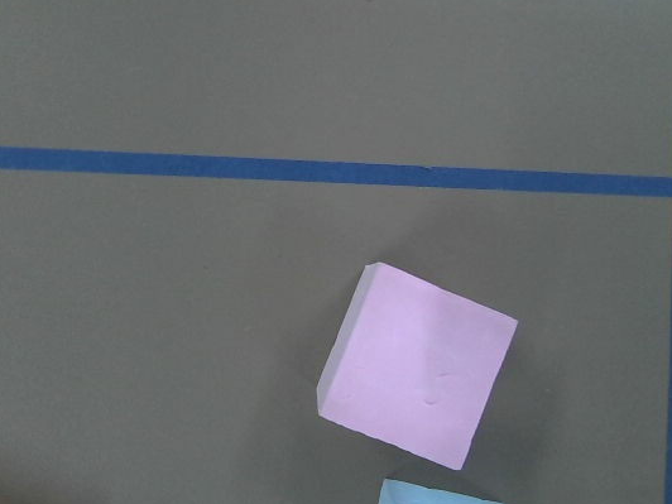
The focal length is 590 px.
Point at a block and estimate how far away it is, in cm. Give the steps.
Pixel: (418, 350)
Edge pixels: (384, 440), (443, 291)
Size in pixels = √((443 - 384)² + (440 - 291)²) = 160 px
Actual size ≈ 6.1 cm
Depth = focal length · actual size / size in pixels = 590 · 6.1 / 160 = 22.5 cm
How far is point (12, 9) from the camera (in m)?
0.26
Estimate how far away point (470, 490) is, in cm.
28.7
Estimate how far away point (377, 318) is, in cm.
22.3
